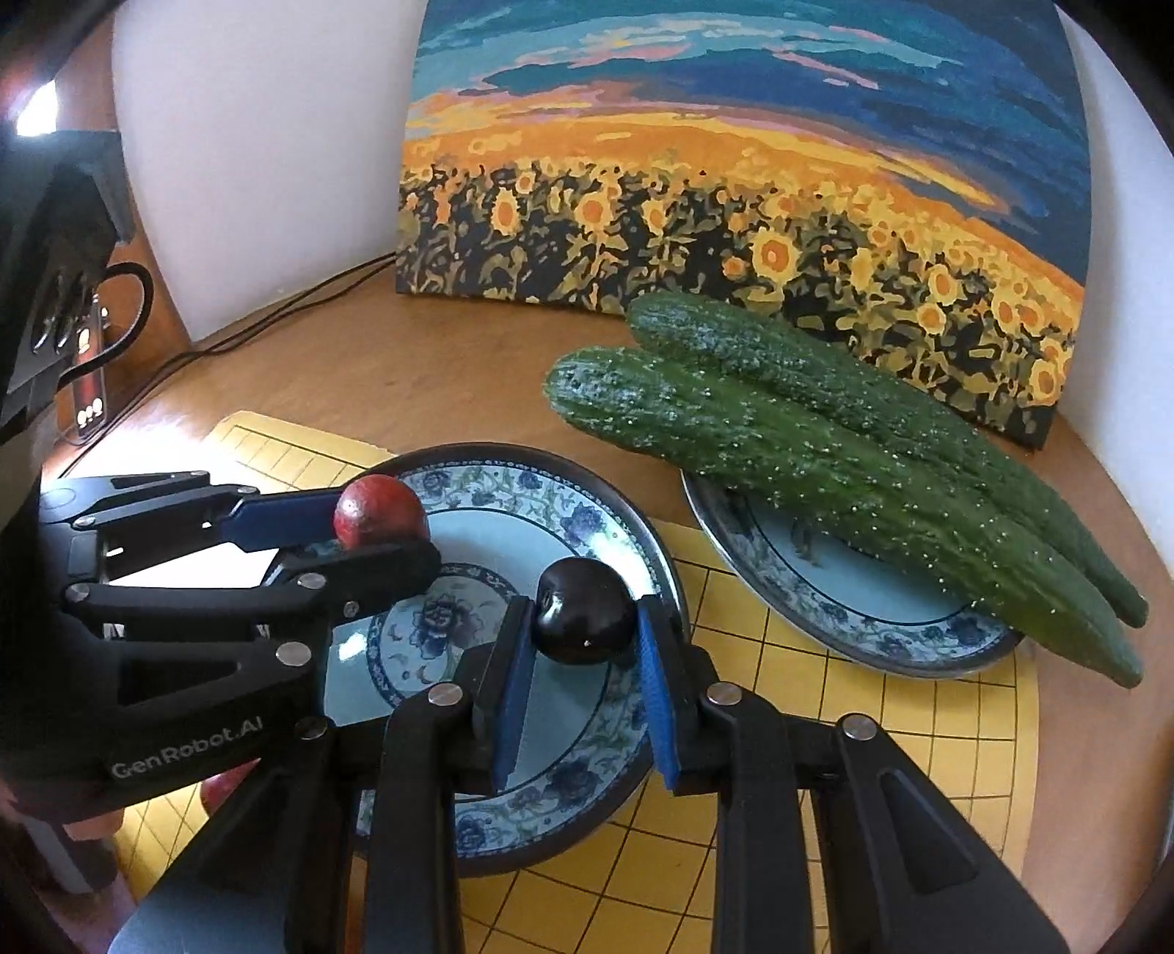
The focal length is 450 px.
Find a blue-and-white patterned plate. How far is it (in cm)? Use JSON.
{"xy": [878, 614], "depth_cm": 12.5}
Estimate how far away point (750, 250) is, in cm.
21.6
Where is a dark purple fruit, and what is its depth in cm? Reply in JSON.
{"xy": [585, 617], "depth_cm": 10.7}
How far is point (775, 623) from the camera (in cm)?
13.6
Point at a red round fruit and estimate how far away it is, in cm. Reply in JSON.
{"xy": [376, 508], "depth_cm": 12.5}
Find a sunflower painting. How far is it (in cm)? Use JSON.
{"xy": [870, 173], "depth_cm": 16.4}
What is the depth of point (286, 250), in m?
0.33
